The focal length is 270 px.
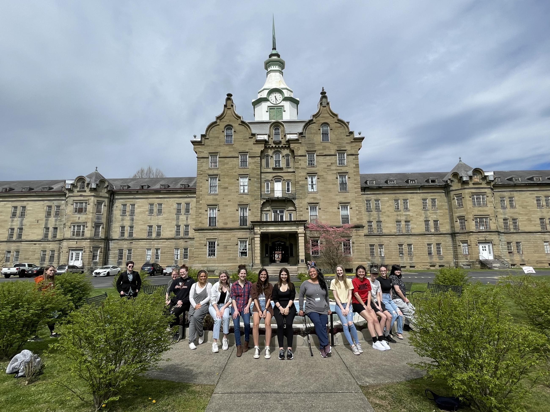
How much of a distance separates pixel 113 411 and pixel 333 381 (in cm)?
388

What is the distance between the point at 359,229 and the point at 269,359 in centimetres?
2959

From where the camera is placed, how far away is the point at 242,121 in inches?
1463

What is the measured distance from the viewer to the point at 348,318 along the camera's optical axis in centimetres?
725

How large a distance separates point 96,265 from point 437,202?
53.6m

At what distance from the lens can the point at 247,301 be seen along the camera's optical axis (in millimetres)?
7574

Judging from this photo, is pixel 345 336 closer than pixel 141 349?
No

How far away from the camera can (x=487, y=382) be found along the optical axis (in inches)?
144

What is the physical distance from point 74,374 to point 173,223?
42753mm

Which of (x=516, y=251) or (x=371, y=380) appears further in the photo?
(x=516, y=251)

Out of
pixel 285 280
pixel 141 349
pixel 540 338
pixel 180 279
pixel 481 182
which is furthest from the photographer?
pixel 481 182

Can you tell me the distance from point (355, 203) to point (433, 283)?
63.4 feet

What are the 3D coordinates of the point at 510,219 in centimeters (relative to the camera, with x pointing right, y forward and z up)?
(3664, 4241, -209)

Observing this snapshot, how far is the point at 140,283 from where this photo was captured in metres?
9.84

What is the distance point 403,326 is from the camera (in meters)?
9.02

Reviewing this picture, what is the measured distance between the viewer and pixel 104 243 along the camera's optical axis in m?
42.7

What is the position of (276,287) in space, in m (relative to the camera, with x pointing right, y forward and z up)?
(0.03, 7.39, -2.20)

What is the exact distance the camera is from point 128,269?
32.1 feet

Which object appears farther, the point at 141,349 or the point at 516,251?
the point at 516,251

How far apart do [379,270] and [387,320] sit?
1.66 metres

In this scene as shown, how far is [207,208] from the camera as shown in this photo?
116 ft

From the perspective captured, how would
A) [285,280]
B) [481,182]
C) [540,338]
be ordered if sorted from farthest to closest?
[481,182]
[285,280]
[540,338]

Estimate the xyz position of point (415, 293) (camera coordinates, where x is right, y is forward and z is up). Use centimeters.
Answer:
(655, 1269, -405)
